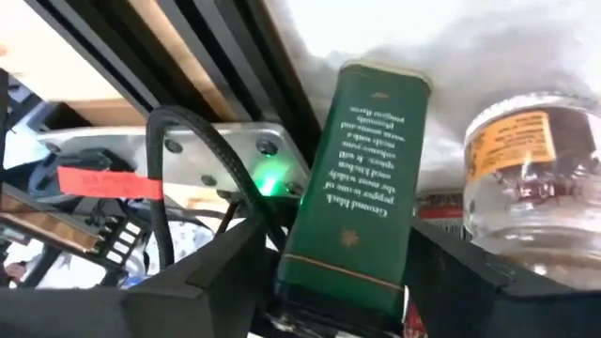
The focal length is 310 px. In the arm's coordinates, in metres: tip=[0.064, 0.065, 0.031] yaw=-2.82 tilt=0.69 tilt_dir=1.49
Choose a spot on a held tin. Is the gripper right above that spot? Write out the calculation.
Held tin: pixel (360, 192)
Spot straight below the gripper: (358, 128)
Offset right in the picture ≈ 0.007 m
Offset up in the picture ≈ 0.028 m (as if seen from straight overhead; perspective puts the point's pixel below the landing spot)
Picture right, in the arm's axes = (cos(yaw), sin(yaw)) = (cos(-2.82), sin(-2.82)) = (-0.949, -0.316)
Picture up, in the arm's axes = (-sin(yaw), cos(yaw)) = (0.316, -0.949)
Move = offset right × picture right + offset up × picture up = 0.007 × (-0.949, -0.316) + 0.028 × (0.316, -0.949) = (0.002, -0.029) m
Goal = tip + move = (0.064, 0.065) + (0.002, -0.029) = (0.066, 0.036) m
Distance to move = √(0.002² + (-0.029)²) = 0.029 m
Lined up (within 0.02 m)? 0.029 ≥ 0.02, so no
